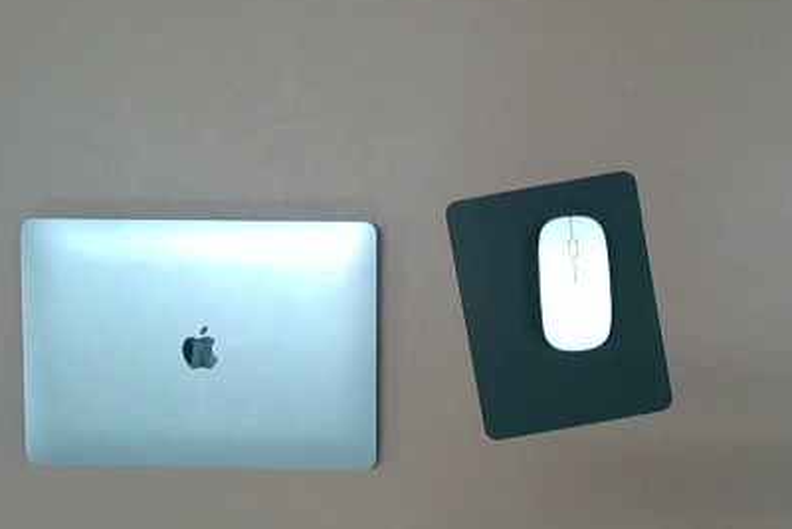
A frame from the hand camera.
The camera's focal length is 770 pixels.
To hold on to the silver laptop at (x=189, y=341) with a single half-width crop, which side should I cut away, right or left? right
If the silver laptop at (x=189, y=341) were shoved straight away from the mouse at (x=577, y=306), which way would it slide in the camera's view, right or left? left
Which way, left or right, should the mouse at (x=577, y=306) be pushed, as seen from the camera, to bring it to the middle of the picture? left
